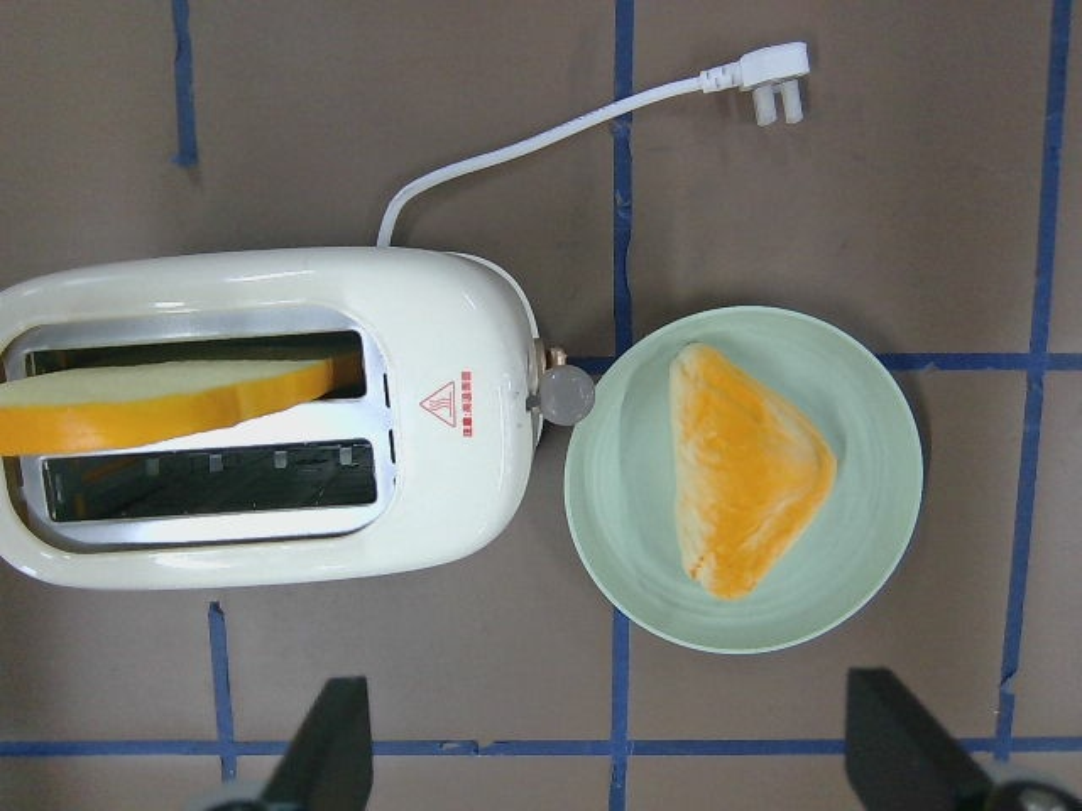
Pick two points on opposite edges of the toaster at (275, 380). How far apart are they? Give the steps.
True size ≈ 12.6 cm
Endpoints: (271, 251), (283, 582)
Size in the image = sqrt((283 - 271)^2 + (582 - 251)^2) = 331 px
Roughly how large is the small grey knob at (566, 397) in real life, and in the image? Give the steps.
True size ≈ 2.3 cm
Endpoints: (566, 365), (566, 424)
Size in the image = 424 - 365 = 59 px
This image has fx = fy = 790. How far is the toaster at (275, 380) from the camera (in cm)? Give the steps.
Distance from the camera = focal length * true size / size in the image = 790 * 12.6 / 331 = 30.1 cm
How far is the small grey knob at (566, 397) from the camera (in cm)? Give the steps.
Distance from the camera = focal length * true size / size in the image = 790 * 2.3 / 59 = 30.8 cm
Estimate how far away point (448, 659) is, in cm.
47.4
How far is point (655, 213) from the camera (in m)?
0.433
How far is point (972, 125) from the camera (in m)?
0.422
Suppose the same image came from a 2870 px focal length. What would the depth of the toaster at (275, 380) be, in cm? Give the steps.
Distance from the camera = focal length * true size / size in the image = 2870 * 12.6 / 331 = 109.3 cm
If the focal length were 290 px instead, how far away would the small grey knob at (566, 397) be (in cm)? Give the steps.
Distance from the camera = focal length * true size / size in the image = 290 * 2.3 / 59 = 11.3 cm
